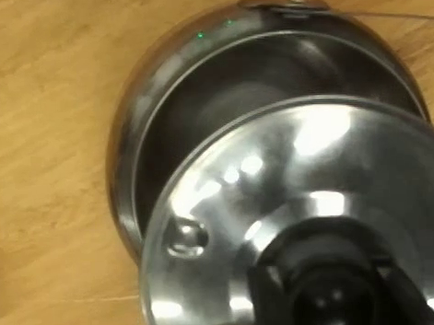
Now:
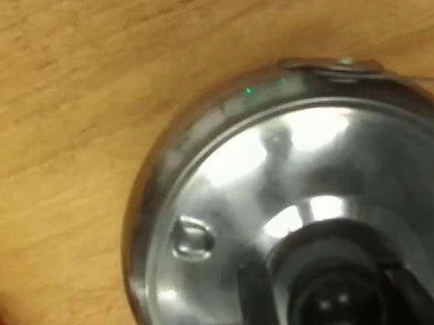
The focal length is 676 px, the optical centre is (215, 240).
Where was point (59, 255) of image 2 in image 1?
[2, 178]
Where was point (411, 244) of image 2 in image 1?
moved
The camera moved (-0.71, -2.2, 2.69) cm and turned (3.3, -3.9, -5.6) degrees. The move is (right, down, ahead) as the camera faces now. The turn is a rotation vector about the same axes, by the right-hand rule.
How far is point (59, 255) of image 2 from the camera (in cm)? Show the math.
Match in image 1: (2, 178)
Lens distortion: small
Without the rotation = (2, 178) rotated by (-3.3, 3.9, 5.6) degrees = (57, 200)
Shift in y = 200 - 255 = -55 px
Pixels from centre = 200 - 240 = -40 px
Depth = (focal length * move down - pixels from centre * move ahead) / shift = (676 * (-2.2) - (-40) * 2.69) / (-55) = (-1487.2 - (-107.6)) / (-55) = -1379.6 / (-55) = 25.1 cm
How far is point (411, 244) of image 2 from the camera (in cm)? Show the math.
Match in image 1: it moved, so can't triangulate
Estimated depth ≈ 17.1 cm
